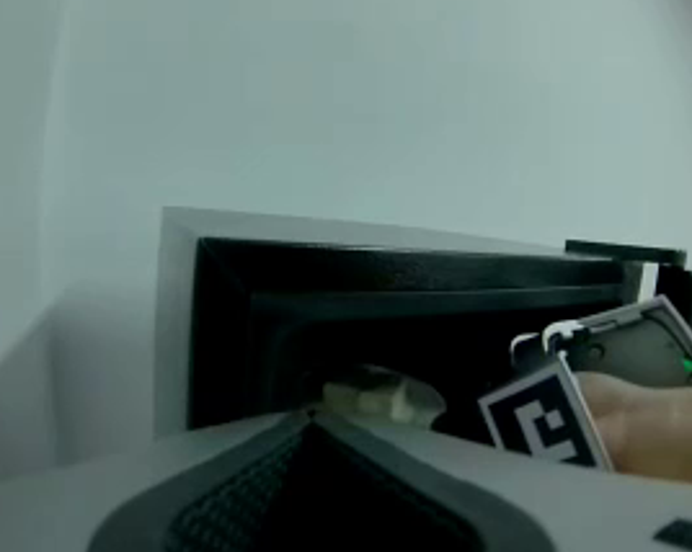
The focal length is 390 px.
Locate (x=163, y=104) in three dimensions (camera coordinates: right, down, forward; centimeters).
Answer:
(-27.3, -25.5, 51.0)

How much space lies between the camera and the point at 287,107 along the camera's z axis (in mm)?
587

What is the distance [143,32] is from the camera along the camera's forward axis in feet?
1.54

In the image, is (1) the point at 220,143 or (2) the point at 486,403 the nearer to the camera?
(2) the point at 486,403

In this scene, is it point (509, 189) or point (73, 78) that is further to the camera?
point (509, 189)

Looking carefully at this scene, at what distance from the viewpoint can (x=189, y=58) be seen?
50.9 centimetres

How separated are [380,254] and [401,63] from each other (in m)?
0.61

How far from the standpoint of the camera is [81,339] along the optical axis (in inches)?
20.93

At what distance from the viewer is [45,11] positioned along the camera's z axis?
388 millimetres

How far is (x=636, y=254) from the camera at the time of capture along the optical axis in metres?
0.29

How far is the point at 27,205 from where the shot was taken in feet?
1.47

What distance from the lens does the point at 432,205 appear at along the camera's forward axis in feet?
2.39

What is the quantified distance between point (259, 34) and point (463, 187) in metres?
0.48

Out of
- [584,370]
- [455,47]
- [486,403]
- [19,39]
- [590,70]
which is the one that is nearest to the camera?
[486,403]

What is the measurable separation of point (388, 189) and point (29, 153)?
582mm

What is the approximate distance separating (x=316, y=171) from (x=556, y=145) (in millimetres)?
604

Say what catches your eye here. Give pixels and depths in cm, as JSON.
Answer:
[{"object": "cabinet", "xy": [342, 315], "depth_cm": 17.0}]

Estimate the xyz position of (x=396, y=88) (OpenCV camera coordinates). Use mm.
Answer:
(95, -337, 653)
